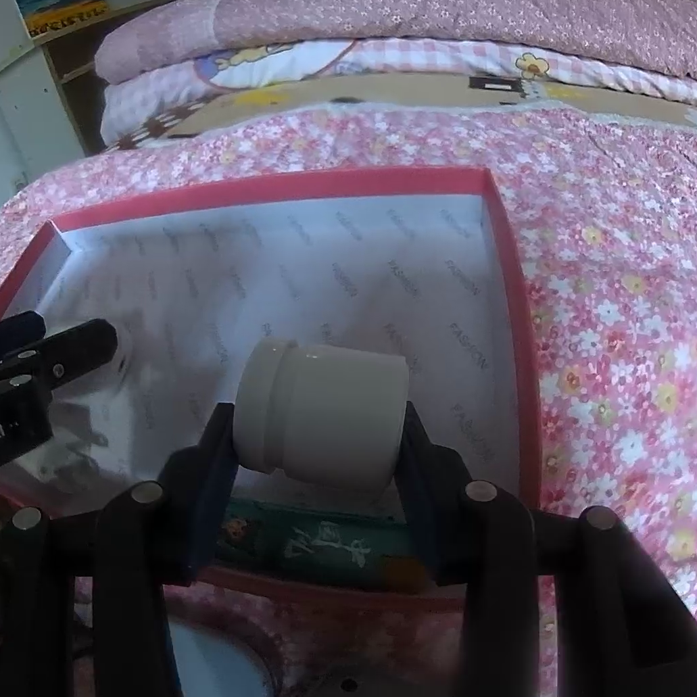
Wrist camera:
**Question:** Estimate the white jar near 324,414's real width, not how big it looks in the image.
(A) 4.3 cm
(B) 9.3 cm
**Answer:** A

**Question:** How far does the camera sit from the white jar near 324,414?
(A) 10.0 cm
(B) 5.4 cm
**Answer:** A

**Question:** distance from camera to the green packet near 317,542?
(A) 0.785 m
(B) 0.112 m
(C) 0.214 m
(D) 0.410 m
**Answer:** B

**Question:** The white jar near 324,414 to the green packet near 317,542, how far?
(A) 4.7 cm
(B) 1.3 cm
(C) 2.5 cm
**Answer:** A

